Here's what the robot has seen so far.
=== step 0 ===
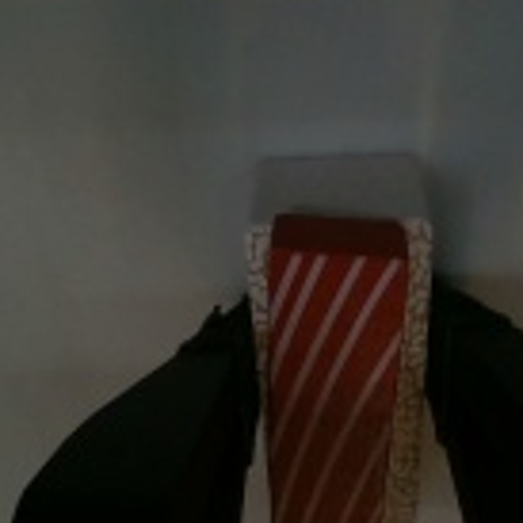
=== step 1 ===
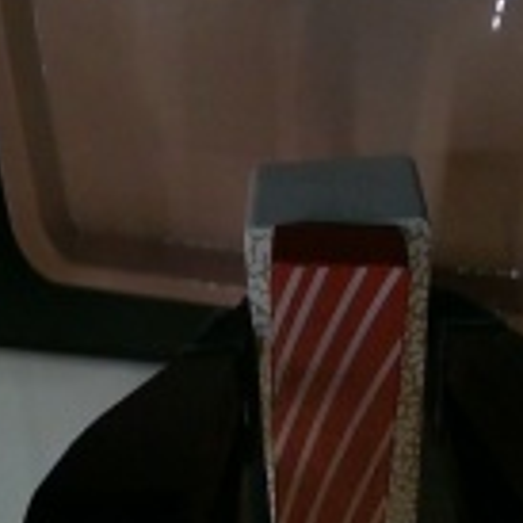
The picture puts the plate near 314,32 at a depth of 197 mm.
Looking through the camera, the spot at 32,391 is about 271 mm away.
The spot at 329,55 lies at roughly 198 mm from the camera.
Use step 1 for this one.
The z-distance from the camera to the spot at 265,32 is 201 mm.
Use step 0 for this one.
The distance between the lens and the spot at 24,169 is 150 mm.
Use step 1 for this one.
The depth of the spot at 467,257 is 207 mm.
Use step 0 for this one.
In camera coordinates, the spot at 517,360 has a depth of 97 mm.
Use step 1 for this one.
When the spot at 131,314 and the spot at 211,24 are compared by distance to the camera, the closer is the spot at 211,24.
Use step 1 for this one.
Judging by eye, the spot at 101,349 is 254 mm from the camera.
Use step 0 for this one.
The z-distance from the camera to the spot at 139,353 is 169 mm.
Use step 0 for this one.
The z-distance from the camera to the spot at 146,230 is 153 mm.
